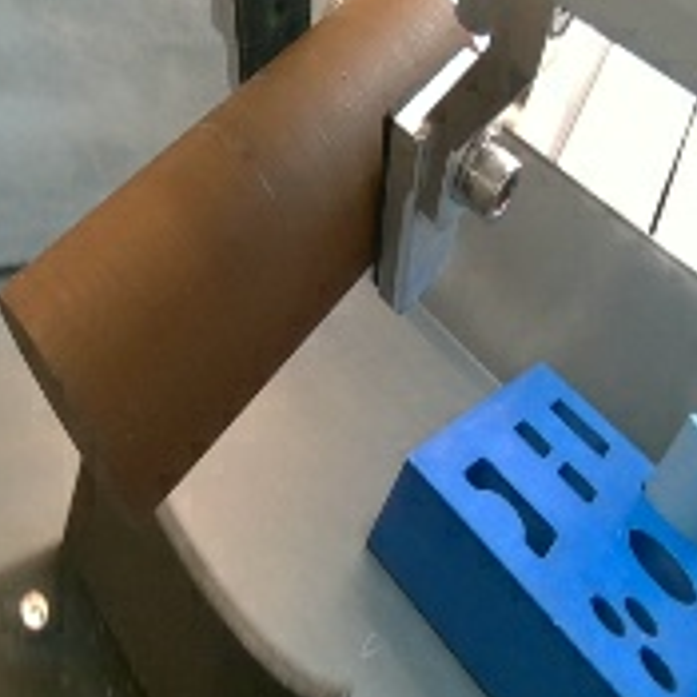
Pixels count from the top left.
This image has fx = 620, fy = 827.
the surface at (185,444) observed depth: 10.0 centimetres
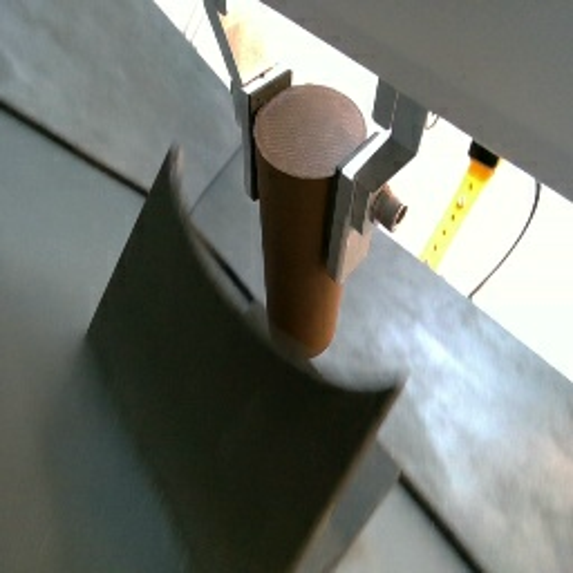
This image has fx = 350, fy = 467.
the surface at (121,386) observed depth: 14.3 centimetres
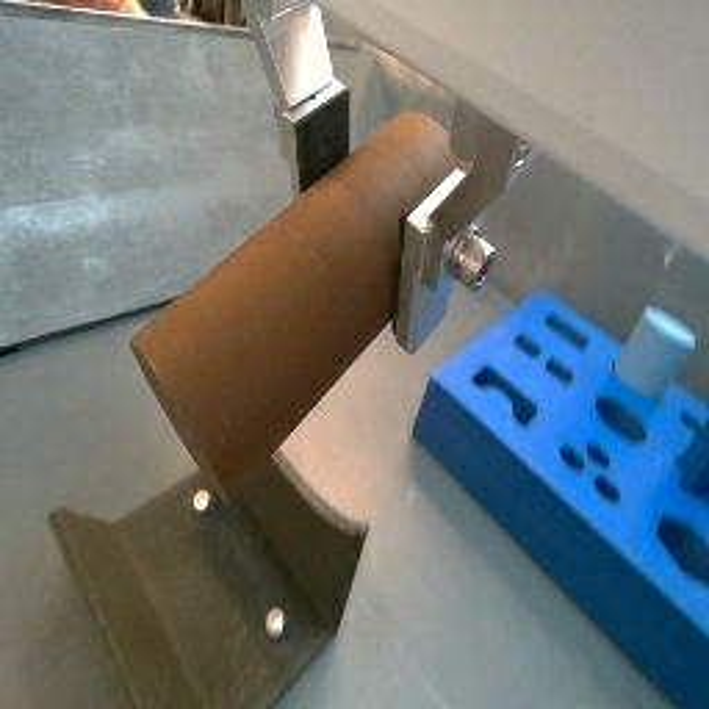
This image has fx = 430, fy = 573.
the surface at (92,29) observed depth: 39.1 centimetres
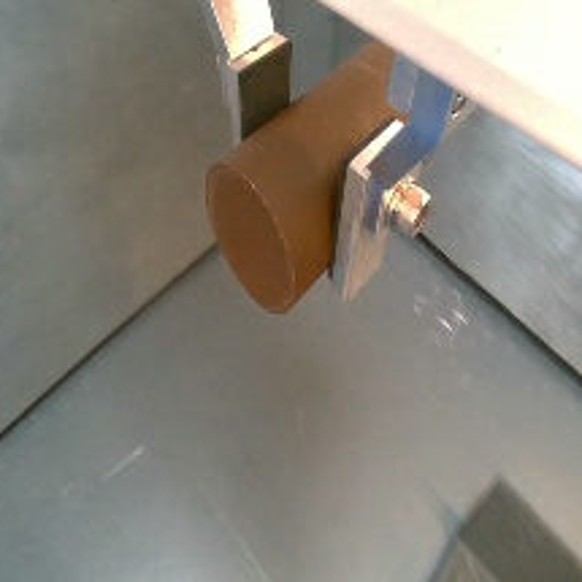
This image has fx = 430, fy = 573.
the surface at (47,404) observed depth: 29.6 centimetres
